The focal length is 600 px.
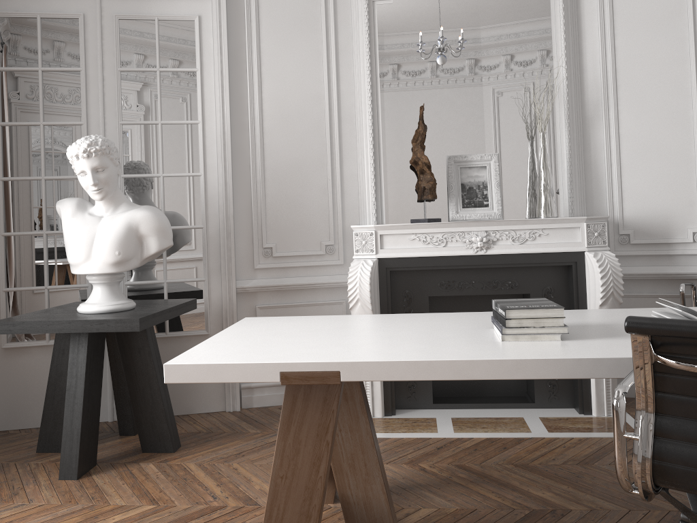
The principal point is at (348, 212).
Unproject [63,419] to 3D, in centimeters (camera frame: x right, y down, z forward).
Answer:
(-137, 100, 289)

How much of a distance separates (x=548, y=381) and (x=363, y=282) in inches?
49.8

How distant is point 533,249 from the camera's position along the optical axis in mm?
3493

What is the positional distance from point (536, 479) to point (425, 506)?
562mm

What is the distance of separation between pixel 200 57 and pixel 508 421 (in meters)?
2.88

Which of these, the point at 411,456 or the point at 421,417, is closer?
the point at 411,456

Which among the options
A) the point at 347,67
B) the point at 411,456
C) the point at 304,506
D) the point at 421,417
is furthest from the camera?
the point at 347,67

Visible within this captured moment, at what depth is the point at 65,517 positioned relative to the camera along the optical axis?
2.45 m

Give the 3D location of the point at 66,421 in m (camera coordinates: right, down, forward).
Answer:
(-1.36, 1.00, 2.89)

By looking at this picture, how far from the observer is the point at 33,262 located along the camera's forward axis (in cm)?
365

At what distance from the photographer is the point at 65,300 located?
3.67m

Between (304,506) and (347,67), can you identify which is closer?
(304,506)

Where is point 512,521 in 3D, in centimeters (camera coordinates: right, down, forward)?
(62, 117, 228)

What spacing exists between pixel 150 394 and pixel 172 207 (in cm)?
118

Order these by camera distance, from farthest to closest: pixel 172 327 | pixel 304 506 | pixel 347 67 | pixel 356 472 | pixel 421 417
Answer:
pixel 347 67, pixel 172 327, pixel 421 417, pixel 356 472, pixel 304 506

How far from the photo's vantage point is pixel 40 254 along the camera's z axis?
3.65 meters

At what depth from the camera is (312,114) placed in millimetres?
4010

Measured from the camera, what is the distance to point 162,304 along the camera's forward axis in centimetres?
334

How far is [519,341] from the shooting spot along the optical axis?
194cm

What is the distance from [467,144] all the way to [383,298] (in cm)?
117

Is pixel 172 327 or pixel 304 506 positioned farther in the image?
pixel 172 327

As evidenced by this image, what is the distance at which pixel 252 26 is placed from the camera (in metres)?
3.96

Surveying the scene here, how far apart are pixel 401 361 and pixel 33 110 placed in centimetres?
302
